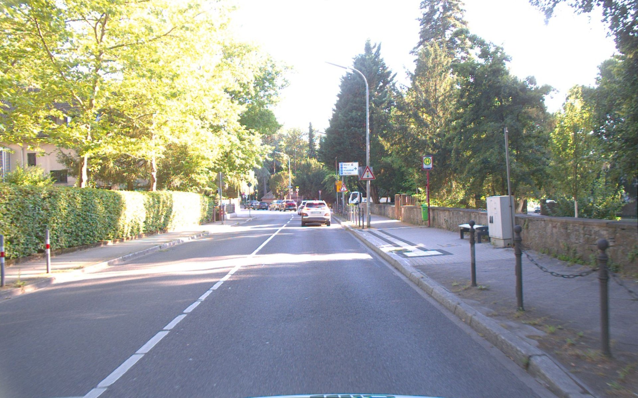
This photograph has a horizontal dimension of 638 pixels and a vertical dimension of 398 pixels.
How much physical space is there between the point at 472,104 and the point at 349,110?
3510 centimetres

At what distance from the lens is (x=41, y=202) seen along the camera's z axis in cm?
1477

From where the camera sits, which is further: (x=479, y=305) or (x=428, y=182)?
(x=428, y=182)

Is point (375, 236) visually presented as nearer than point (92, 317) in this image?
No

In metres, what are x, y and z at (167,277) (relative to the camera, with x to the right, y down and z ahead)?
(-3.40, 1.69, 11.65)

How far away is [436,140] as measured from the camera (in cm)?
2794

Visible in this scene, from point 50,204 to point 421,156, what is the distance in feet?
62.9

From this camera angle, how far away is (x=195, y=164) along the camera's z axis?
3779 centimetres

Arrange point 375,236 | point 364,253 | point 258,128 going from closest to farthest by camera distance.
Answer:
point 364,253, point 375,236, point 258,128

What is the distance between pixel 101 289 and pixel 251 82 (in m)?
36.9

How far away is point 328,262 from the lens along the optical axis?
1399cm

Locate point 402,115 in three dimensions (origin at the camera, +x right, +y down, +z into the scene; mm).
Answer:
(4632, -4525, 31823)

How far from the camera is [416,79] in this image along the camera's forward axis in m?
31.6

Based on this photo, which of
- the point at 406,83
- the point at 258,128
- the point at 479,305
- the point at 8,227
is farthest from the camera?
the point at 258,128

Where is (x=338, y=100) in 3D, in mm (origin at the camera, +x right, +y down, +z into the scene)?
(1583, -10061, 59236)

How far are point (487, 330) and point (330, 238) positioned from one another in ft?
53.8

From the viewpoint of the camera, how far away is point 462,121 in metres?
23.3

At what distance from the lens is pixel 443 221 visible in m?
22.7

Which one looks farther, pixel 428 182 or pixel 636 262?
pixel 428 182

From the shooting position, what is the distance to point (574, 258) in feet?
35.9

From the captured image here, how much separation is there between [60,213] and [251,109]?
38145 mm

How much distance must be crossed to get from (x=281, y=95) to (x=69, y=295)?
4408 centimetres

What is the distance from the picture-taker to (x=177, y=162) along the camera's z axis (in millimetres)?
37797
